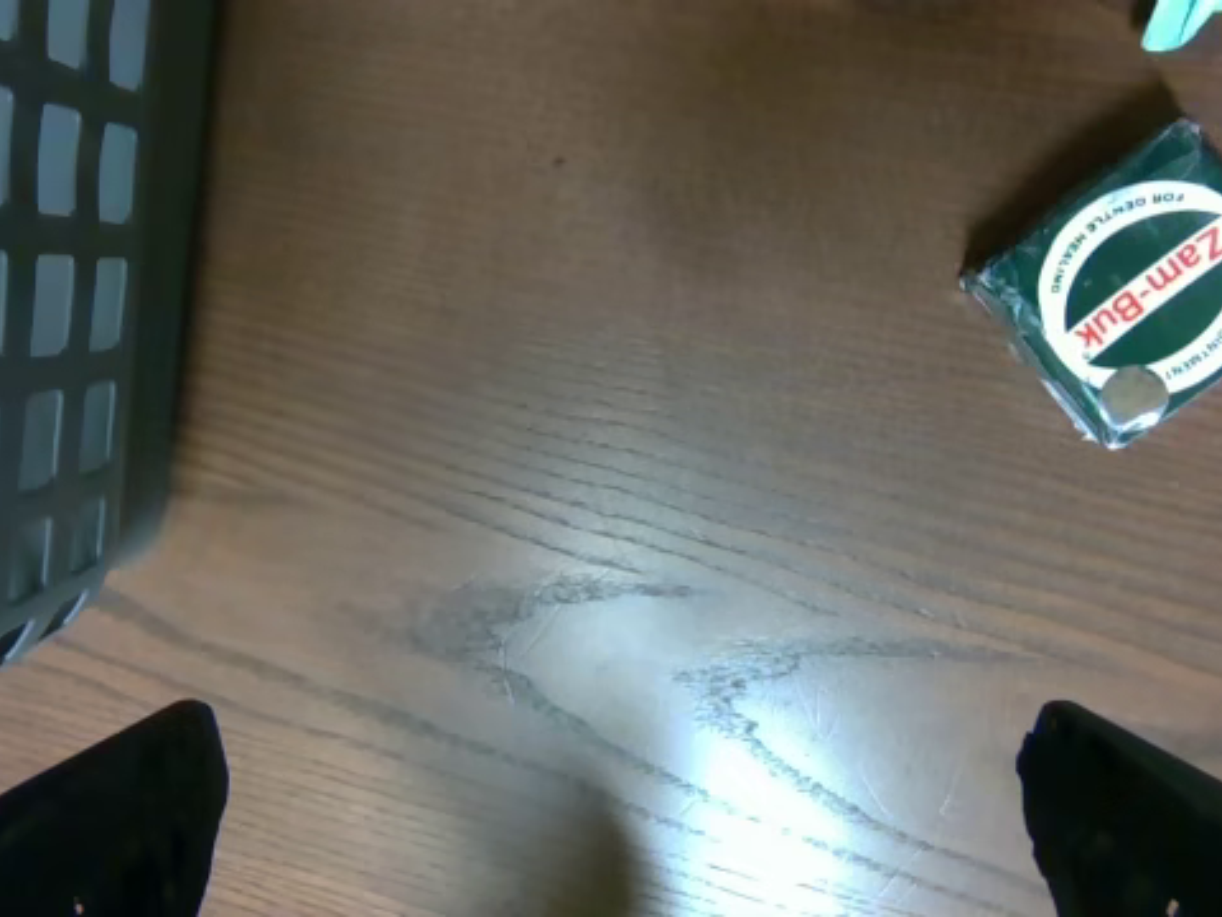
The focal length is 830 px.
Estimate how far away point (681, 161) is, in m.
0.253
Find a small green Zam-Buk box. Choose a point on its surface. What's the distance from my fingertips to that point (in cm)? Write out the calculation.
Where the fingertips would meet: at (606, 753), depth: about 9.5 cm
Small green Zam-Buk box: at (1154, 284), depth: about 21.5 cm
Forward = object depth - fingertip depth = 21.5 - 9.5 = 12.0 cm
Right of the fingertips: about 14.2 cm
Down from the fingertips: about -8.0 cm
Distance = sqrt(forward^2 + right^2 + down^2) = sqrt(12.0^2 + 14.2^2 + (-8.0)^2) = 20.2 cm
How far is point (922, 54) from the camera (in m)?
0.237
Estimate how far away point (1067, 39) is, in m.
0.230
